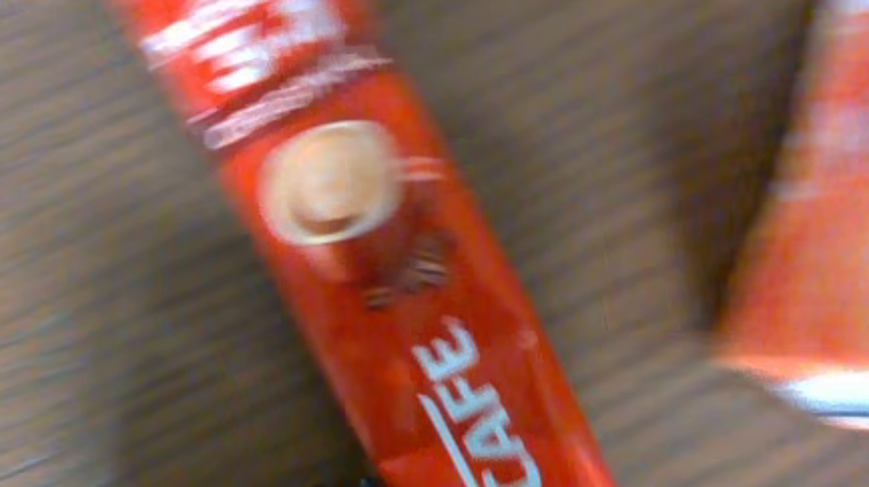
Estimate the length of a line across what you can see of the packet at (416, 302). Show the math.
True span: about 2.7 cm
Edges: (317, 358), (503, 255)
Span in pixels = sqrt((503 - 317)^2 + (358 - 255)^2) = 213 px
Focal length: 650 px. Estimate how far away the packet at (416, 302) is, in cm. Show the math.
Distance from the camera = focal length * true span / span in pixels = 650 * 2.7 / 213 = 8.2 cm
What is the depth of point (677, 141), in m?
0.10
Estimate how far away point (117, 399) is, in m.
0.10
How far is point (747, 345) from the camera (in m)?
0.09
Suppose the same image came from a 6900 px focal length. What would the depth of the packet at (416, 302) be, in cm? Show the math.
Distance from the camera = focal length * true span / span in pixels = 6900 * 2.7 / 213 = 87.5 cm
